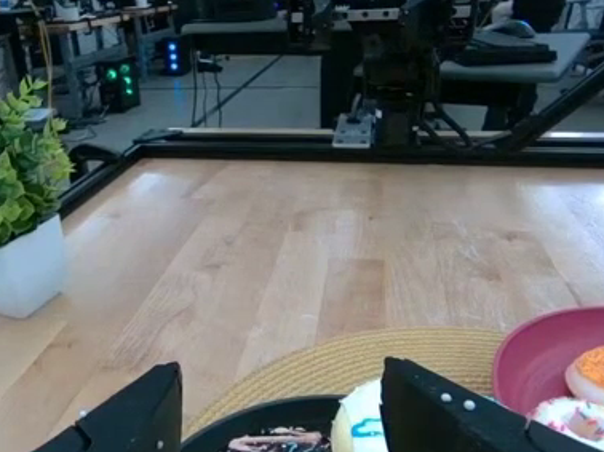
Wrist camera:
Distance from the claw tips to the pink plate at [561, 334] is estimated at 301 millimeters.
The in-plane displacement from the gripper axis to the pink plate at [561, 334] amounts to 203 millimeters to the right and 88 millimeters down.
